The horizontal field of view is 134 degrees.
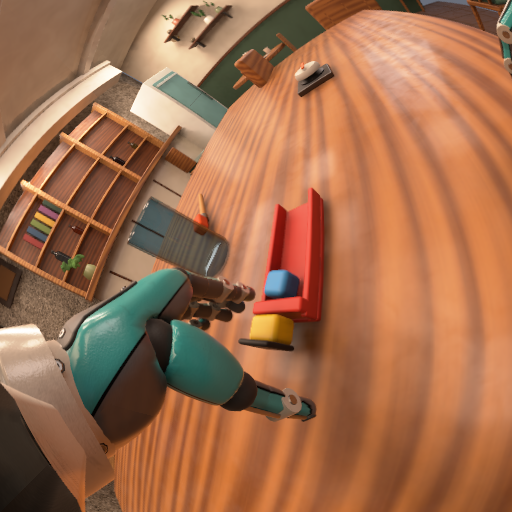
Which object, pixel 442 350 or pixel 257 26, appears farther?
pixel 257 26

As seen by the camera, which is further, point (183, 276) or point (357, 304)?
point (357, 304)

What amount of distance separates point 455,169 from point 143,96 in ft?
10.928

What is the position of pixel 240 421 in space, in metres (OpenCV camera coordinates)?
(-0.017, 0.178, 0.188)

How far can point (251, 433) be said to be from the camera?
171 mm

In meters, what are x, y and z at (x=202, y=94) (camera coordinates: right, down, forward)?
(-0.803, -2.425, 2.584)

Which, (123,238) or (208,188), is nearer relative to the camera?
(208,188)

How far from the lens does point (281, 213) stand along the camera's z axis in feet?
0.852

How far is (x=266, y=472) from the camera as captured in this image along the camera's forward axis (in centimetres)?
13.4

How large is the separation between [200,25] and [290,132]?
4.461 m

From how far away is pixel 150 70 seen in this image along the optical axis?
307.7cm

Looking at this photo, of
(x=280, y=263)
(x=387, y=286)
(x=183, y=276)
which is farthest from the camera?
(x=280, y=263)

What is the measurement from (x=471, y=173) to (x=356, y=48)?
55.4 centimetres

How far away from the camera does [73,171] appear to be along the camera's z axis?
6.698 ft

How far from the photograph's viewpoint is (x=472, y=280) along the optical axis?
0.095m

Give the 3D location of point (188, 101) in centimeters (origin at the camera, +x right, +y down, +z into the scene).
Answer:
(-92.4, -211.5, 236.8)

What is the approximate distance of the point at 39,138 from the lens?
143.8 centimetres

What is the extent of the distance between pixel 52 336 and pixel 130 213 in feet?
6.712

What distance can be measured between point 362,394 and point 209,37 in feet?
15.863

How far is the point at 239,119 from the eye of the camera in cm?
80.4

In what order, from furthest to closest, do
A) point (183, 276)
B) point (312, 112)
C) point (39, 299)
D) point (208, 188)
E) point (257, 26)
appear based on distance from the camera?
point (257, 26), point (39, 299), point (208, 188), point (312, 112), point (183, 276)

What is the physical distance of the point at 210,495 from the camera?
150 millimetres

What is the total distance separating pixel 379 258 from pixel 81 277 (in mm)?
2824
